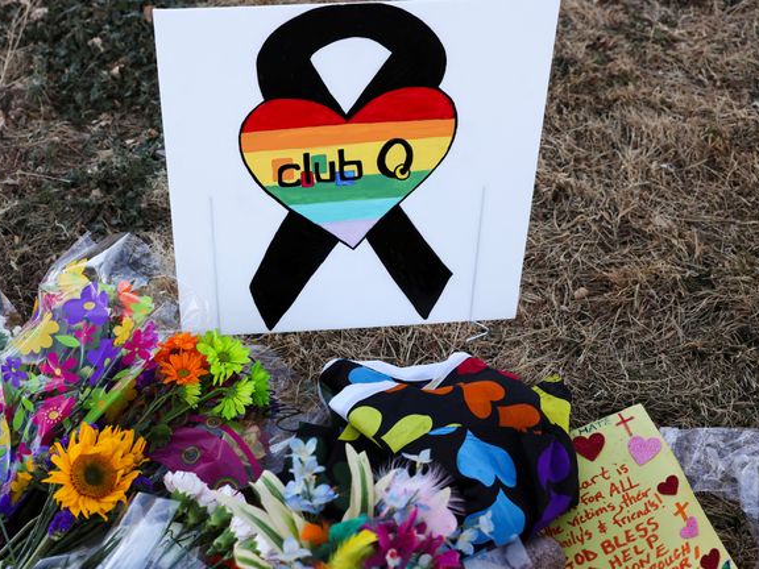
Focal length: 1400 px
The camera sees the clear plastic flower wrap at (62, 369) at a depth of five feet.
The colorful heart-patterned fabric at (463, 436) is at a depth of five feet.
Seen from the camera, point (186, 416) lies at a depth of five feet.
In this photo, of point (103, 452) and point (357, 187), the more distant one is point (357, 187).
